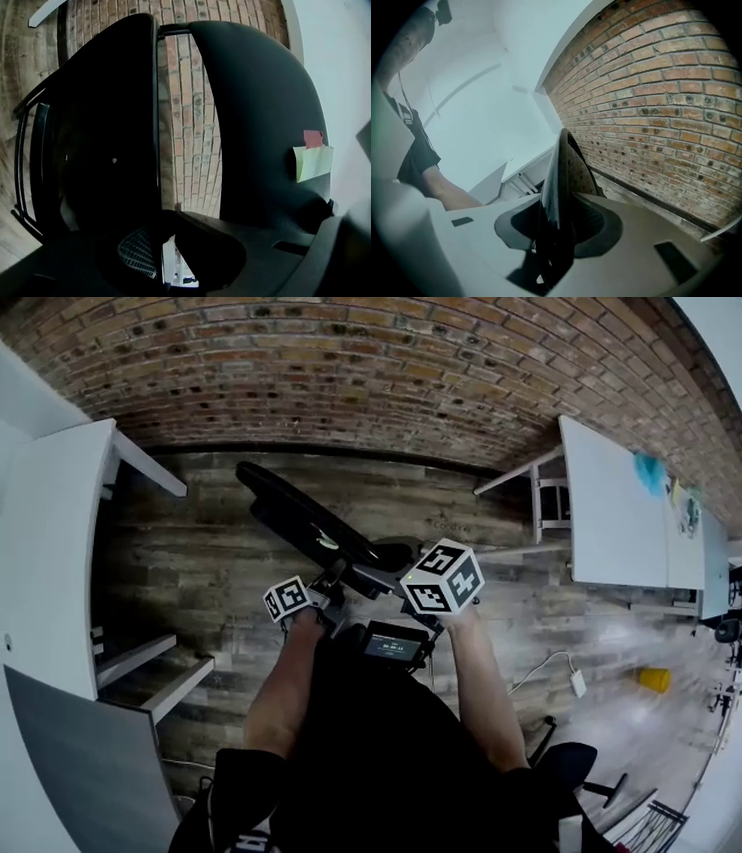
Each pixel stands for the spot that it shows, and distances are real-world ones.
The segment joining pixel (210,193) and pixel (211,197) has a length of 1.9 in.
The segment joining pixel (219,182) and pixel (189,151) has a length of 14.1 in.
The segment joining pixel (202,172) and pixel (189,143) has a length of 9.4 in.
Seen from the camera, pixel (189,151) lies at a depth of 27.3 in.
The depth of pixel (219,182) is 32.6 in.
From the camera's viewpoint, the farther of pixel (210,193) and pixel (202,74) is pixel (210,193).
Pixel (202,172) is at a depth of 30.4 in.
